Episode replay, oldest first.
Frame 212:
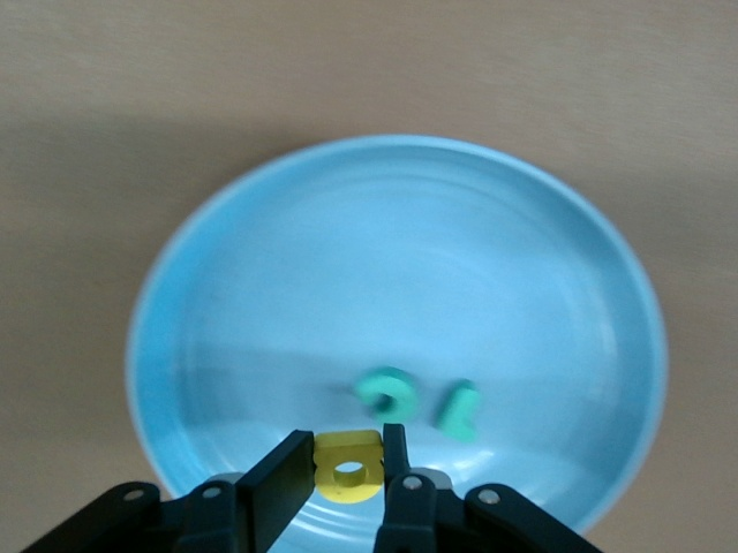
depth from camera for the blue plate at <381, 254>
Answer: The depth is 6.7 inches.
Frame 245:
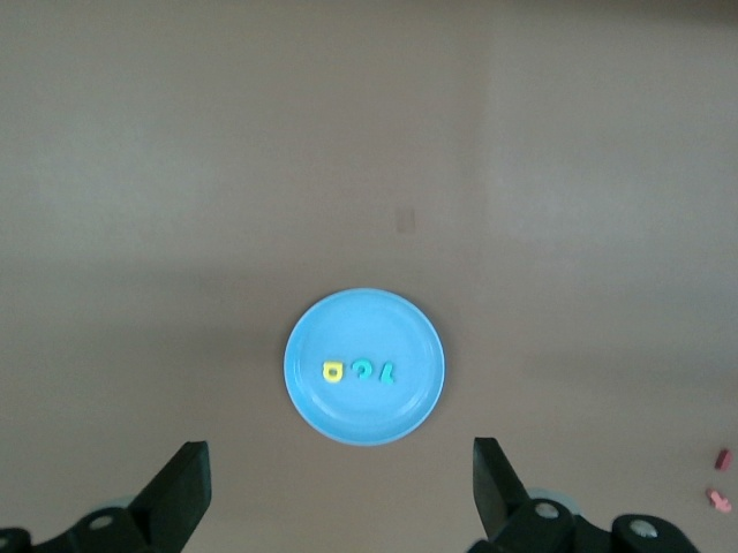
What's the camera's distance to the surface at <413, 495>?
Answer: The depth is 23.5 inches.
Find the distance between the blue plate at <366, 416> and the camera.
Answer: The camera is 22.8 inches from the blue plate at <366, 416>.
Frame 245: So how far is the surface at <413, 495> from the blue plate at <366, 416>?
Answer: 5.1 inches
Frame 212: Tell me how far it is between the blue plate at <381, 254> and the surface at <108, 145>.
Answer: They're about 4.2 inches apart.
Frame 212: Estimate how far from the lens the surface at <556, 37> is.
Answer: 5.8 inches from the camera.
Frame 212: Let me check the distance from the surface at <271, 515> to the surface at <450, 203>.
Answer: 4.5 inches
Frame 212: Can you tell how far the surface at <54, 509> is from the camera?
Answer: It's about 8.5 inches away.
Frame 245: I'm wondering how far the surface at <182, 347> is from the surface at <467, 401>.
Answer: About 14.8 inches apart.
